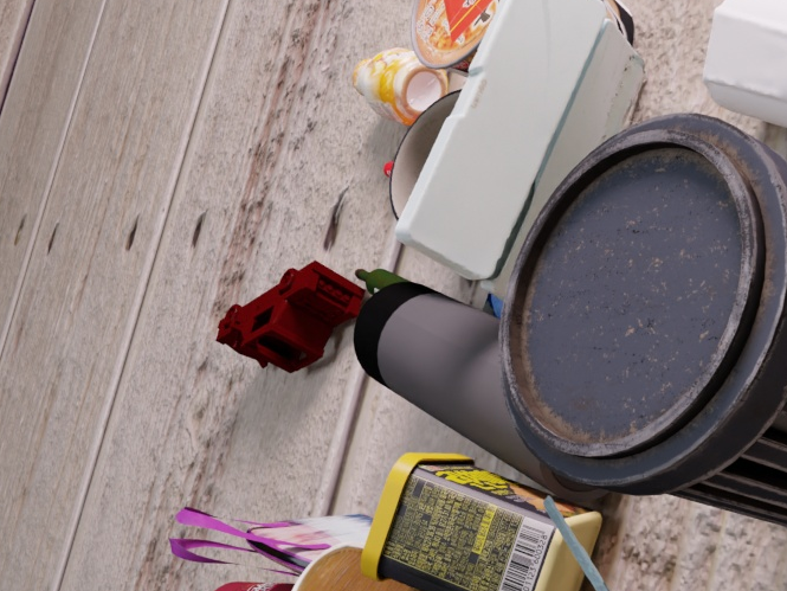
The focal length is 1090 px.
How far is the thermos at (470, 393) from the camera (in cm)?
73.7
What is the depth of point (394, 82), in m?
0.93
